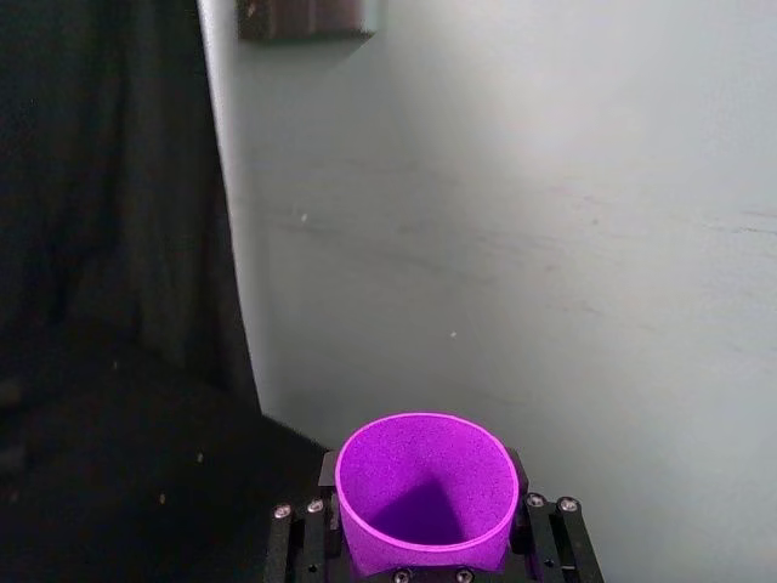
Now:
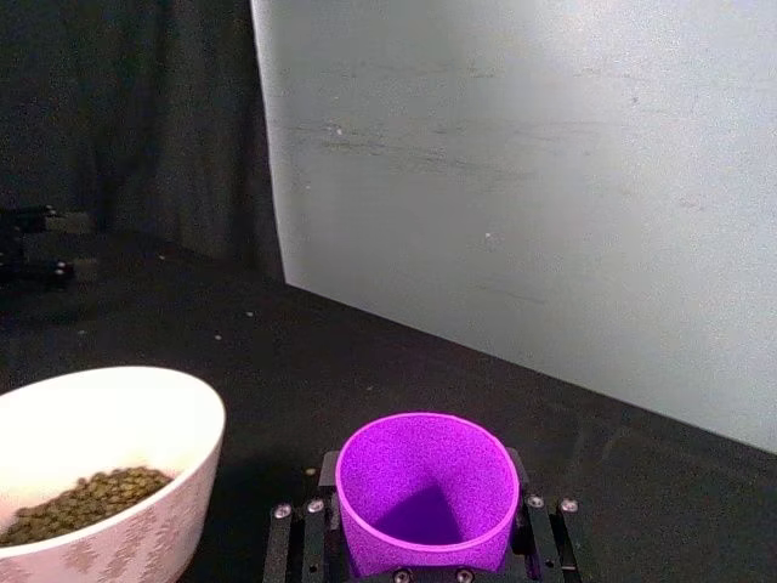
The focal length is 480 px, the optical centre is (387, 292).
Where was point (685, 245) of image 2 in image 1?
[647, 367]
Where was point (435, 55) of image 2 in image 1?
[399, 155]
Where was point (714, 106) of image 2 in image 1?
[672, 238]
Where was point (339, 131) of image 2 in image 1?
[304, 218]
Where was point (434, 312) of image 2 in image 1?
[401, 402]
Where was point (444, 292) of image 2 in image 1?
[411, 384]
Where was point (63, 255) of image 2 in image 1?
[9, 362]
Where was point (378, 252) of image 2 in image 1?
[344, 338]
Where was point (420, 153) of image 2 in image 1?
[386, 248]
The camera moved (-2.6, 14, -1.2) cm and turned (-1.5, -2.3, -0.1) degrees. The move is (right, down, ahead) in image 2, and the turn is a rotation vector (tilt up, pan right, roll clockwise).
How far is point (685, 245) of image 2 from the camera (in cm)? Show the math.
Match in image 1: (647, 367)
Lens distortion: small
With the camera's turn undone = (647, 367) rotated by (1.5, 2.3, 0.1) degrees = (671, 356)
Shift in y = 356 - 245 = 111 px
Pixels from centre = 356 - 292 = 64 px
Depth = (focal length * move down - pixels from centre * move ahead) / shift = (480 * 14 - 64 * (-1.2)) / 111 = (6720 - (-76.8)) / 111 = 6796.8 / 111 = 61.2 cm
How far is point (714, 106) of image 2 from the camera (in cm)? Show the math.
Match in image 1: (672, 238)
Lens distortion: small
With the camera's turn undone = (672, 238) rotated by (1.5, 2.3, 0.1) degrees = (700, 224)
Shift in y = 224 - 106 = 118 px
Pixels from centre = 224 - 292 = -68 px
Depth = (focal length * move down - pixels from centre * move ahead) / shift = (480 * 14 - (-68) * (-1.2)) / 118 = (6720 - 81.6) / 118 = 6638.4 / 118 = 56.3 cm
